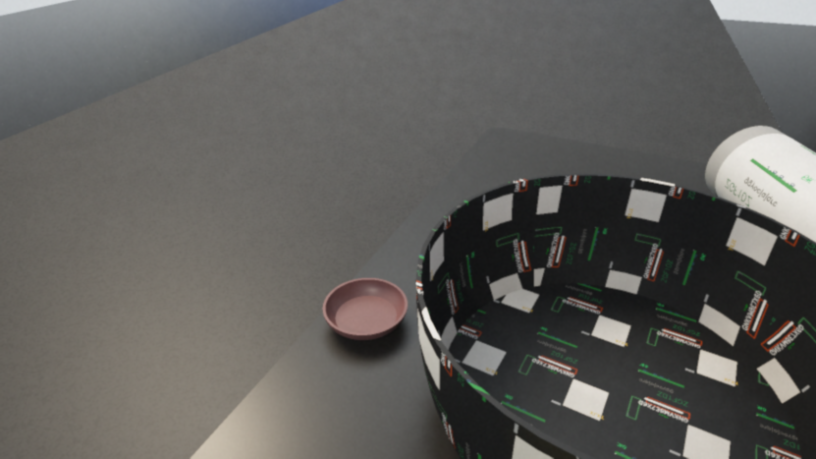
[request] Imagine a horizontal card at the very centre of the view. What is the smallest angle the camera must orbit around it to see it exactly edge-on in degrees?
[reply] 34
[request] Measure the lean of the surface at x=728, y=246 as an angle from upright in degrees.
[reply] 5
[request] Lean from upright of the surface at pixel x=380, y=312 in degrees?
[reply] 90
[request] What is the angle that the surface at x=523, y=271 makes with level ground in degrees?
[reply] 74
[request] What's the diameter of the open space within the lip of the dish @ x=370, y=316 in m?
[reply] 0.05
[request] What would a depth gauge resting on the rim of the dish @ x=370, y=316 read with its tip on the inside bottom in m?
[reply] 0.01
